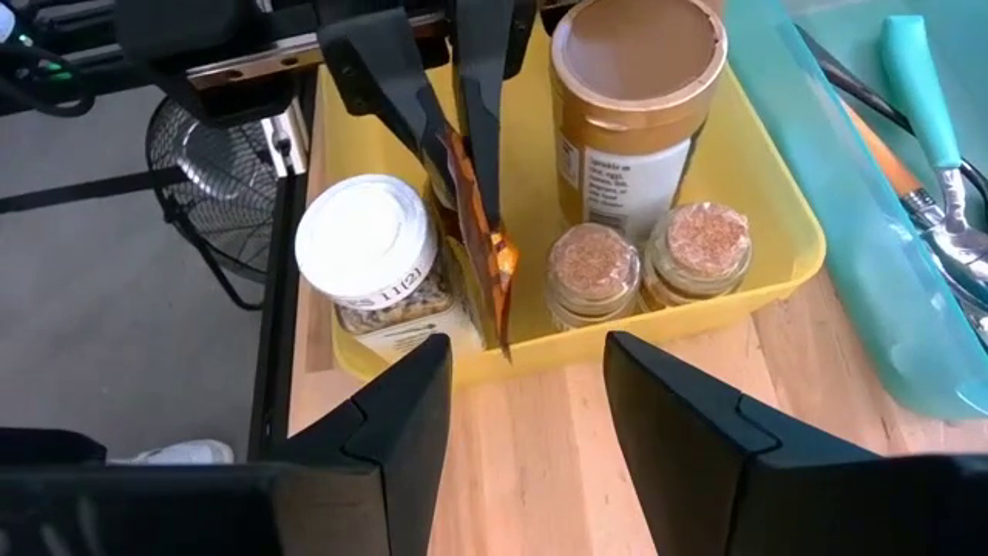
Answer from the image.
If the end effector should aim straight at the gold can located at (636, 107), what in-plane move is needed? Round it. 1 inch to the right, 2 inches up
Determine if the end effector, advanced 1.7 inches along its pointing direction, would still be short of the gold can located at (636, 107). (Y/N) Y
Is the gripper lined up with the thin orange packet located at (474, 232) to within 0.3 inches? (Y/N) N
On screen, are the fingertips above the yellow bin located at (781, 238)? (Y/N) N
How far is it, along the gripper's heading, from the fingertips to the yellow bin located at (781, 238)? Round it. 4 inches
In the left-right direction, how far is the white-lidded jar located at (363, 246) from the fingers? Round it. 2 inches to the left
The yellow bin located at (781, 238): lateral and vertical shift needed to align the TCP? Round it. 4 inches to the right, 0 inches up
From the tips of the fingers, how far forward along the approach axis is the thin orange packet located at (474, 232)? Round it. 3 inches
